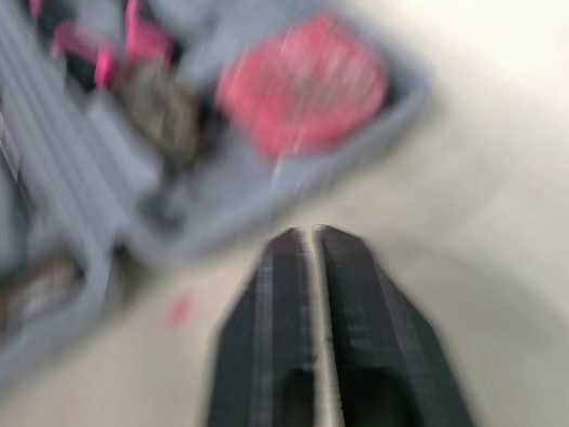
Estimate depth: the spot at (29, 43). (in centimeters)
18.9 cm.
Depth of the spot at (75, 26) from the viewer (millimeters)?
197 mm.
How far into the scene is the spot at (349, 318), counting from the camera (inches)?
2.6 in.
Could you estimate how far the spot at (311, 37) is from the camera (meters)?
0.164 m.
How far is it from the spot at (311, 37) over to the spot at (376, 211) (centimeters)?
7.3 cm.
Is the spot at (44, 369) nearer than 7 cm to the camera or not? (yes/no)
No.
